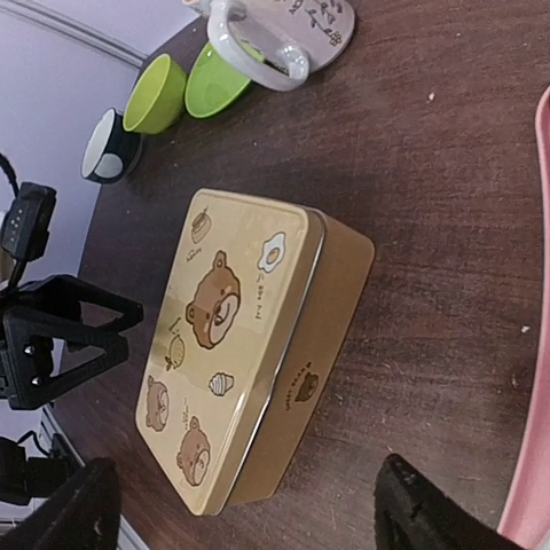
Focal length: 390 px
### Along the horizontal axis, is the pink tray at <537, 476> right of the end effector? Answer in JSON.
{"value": true}

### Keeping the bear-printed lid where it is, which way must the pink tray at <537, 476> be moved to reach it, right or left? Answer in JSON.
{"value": "left"}

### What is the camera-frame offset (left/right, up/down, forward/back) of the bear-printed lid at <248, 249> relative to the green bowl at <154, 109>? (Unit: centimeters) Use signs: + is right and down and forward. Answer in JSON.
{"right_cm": 10.5, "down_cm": 17.9, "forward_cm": -20.9}

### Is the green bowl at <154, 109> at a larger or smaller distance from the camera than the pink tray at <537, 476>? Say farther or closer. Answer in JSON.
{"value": "farther"}

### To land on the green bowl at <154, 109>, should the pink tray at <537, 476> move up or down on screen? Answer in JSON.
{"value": "up"}

